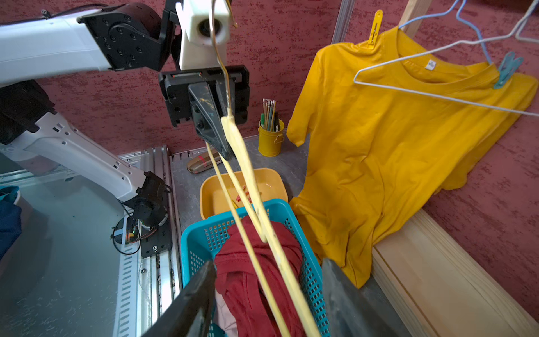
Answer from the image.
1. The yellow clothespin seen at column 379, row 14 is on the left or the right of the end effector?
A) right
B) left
A) right
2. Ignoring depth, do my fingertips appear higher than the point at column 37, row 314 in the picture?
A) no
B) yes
B) yes
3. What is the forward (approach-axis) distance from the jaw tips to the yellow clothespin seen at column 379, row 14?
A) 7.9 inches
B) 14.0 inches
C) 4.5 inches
B) 14.0 inches
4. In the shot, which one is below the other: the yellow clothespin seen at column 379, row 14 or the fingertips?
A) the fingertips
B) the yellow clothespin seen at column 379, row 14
A) the fingertips
